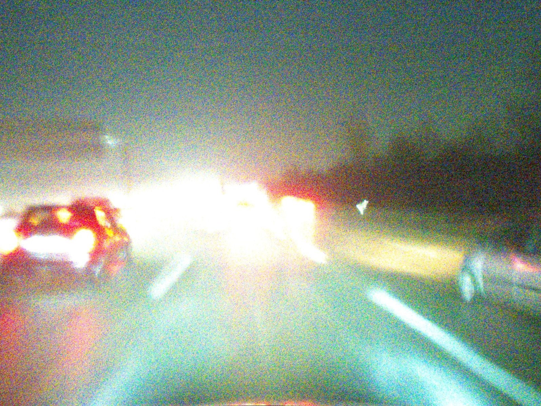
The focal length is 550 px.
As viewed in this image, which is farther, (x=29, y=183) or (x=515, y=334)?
(x=29, y=183)

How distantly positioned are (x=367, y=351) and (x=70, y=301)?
4492 mm

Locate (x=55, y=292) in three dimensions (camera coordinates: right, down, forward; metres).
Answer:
(-3.59, 1.43, 9.05)

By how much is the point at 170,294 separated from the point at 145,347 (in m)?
3.30

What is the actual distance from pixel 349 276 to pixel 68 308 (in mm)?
5940

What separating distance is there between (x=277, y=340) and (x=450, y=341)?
1973 millimetres

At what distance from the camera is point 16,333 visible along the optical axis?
627cm

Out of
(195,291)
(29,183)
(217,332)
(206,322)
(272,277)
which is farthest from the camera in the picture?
(272,277)

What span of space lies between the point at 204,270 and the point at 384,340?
6784 mm

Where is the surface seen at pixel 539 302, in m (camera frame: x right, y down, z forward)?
(3.19, 1.12, 6.54)

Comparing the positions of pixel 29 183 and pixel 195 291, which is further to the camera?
pixel 195 291

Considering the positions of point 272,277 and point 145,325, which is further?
point 272,277

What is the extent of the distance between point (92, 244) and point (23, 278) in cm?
108

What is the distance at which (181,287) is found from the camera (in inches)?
390

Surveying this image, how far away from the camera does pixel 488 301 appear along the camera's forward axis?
8.34m

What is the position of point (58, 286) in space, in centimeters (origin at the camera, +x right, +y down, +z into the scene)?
(-309, 116, 791)

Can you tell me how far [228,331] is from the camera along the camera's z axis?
664 centimetres

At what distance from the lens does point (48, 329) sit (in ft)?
21.1

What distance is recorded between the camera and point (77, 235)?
26.2 ft

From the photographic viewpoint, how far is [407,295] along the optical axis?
9.09 meters

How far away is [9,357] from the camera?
17.7 ft

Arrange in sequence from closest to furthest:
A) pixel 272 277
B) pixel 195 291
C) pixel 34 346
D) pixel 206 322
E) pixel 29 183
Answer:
pixel 34 346 < pixel 206 322 < pixel 29 183 < pixel 195 291 < pixel 272 277

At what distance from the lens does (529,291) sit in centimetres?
687
